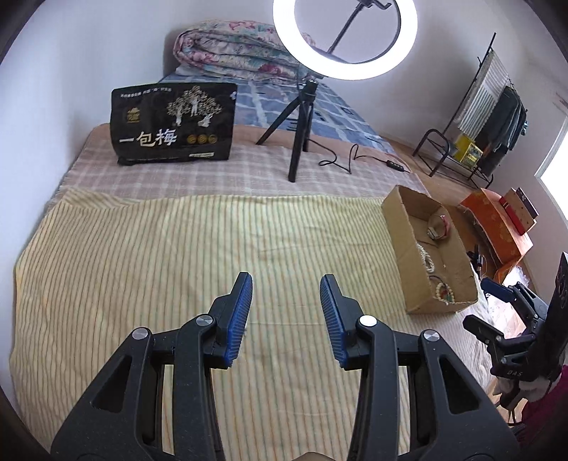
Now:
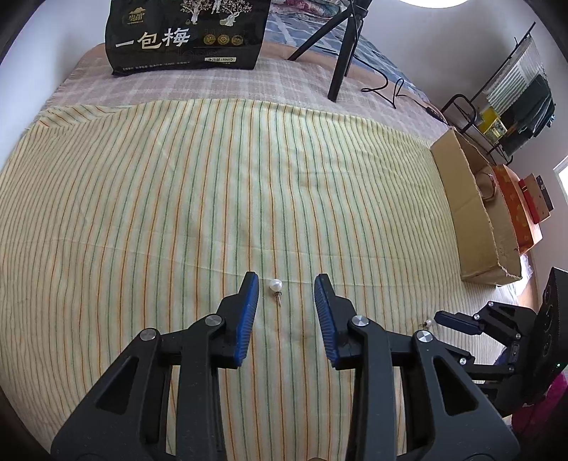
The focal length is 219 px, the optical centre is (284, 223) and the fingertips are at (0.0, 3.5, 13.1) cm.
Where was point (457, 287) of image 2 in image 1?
[401, 320]
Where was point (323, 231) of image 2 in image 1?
[275, 291]
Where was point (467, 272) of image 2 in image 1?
[410, 307]
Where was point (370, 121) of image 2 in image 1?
[320, 197]
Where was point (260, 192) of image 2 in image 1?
[232, 267]
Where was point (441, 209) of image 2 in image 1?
[384, 259]
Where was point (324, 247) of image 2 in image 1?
[275, 301]
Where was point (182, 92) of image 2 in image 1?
[175, 188]
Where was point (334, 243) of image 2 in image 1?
[283, 298]
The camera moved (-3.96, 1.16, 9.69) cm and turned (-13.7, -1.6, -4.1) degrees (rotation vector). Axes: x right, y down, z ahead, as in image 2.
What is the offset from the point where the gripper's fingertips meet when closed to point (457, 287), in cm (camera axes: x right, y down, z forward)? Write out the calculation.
Match in image 1: (401, 320)
Lens distortion: too large to triangulate
Estimated depth ≈ 20.4 cm
Right of the camera ≈ 21.7 cm
Down from the camera ≈ 8.1 cm
From the fingertips = (right, down, depth) - fingertips = (21.7, 8.1, 20.4) - (0.0, 3.5, 13.1) = (21.7, 4.6, 7.3) cm
If I closed now, would that point be between the fingertips? no
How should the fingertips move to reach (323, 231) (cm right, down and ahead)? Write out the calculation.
Match in image 1: (275, 291)
Lens distortion: small
With the camera's turn undone = (275, 291) rotated by (13.7, 1.6, 4.1) degrees = (279, 236)
Disparity in x = 279 - 323 = -44 px
Pixels from centre = 279 - 284 = -5 px
Depth = (focal length × move right - pixels from centre × move ahead) / disparity = (219 × (-3.96) - (-5) × 9.69) / (-44) = (-867.24 - (-48.45)) / (-44) = -818.79 / (-44) = 18.6 cm
Right of the camera = (x - centre x) × depth / focal length = (323 - 284) × 18.6 / 219 = 3.3 cm
Down from the camera = (y - centre y) × depth / focal length = (231 - 223) × 18.6 / 219 = 0.7 cm
From the fingertips = (right, down, depth) - fingertips = (3.3, 0.7, 18.6) - (0.0, 3.5, 13.1) = (3.3, -2.8, 5.5) cm
If I closed now, would that point be between the fingertips? no
